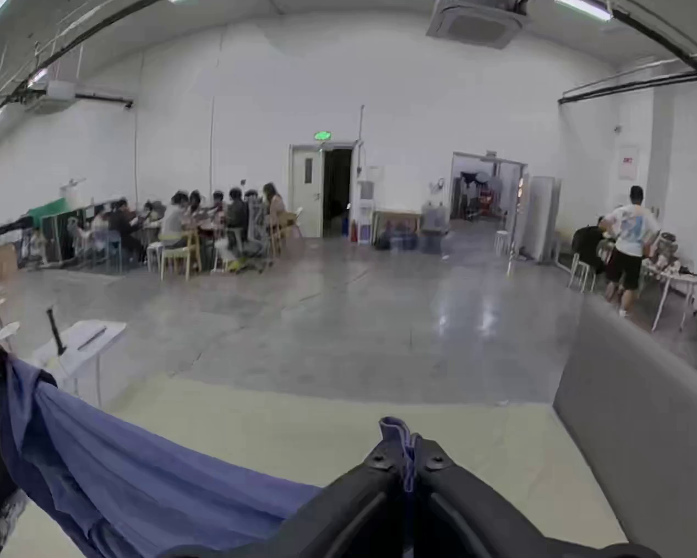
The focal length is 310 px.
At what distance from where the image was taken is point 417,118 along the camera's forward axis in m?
5.907

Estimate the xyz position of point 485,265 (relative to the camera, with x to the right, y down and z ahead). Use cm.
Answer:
(244.4, -28.0, 525.7)

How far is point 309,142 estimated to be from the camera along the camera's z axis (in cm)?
629.5

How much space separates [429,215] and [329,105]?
314.8 centimetres

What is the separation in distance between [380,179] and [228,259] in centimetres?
352.8

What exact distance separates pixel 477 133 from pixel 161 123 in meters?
7.368

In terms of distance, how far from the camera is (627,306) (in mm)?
2866

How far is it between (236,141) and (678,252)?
9765 millimetres

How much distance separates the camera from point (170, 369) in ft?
7.163

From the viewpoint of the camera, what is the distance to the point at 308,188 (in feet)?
21.815

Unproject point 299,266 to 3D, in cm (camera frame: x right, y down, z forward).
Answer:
(-77.3, -19.3, 487.8)

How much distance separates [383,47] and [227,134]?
12.465 feet

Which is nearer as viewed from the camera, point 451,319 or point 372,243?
point 451,319

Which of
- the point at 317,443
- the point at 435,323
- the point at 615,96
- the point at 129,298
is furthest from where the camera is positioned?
the point at 615,96

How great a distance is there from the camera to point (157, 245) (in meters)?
4.693

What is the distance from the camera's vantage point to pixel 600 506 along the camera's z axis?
1.811 ft

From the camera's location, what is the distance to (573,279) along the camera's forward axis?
4614 mm

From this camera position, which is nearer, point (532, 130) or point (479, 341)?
point (479, 341)

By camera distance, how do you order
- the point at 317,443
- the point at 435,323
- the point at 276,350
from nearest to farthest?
the point at 317,443 < the point at 276,350 < the point at 435,323

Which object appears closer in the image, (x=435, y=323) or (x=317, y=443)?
(x=317, y=443)

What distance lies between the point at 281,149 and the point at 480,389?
6.172 metres

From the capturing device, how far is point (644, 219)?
2.425 metres

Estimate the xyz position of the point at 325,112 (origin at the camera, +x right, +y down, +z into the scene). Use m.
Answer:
(-0.601, -3.492, 6.074)
